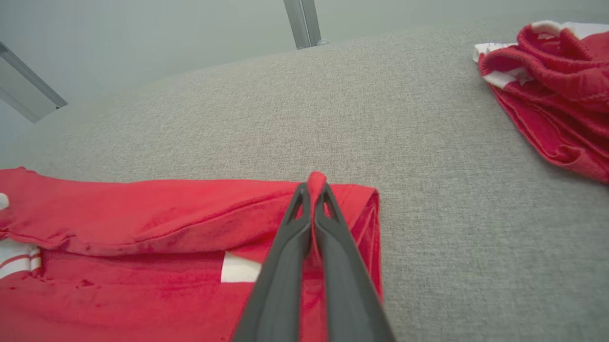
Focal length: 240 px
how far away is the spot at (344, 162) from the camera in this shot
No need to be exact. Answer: 0.18 meters
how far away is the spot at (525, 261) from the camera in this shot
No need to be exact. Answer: 0.11 meters
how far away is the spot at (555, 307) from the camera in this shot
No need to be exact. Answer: 0.10 meters
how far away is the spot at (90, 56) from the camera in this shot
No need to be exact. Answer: 0.70 meters
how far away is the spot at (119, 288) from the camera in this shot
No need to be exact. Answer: 0.15 meters
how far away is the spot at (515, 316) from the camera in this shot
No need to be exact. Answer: 0.10 meters
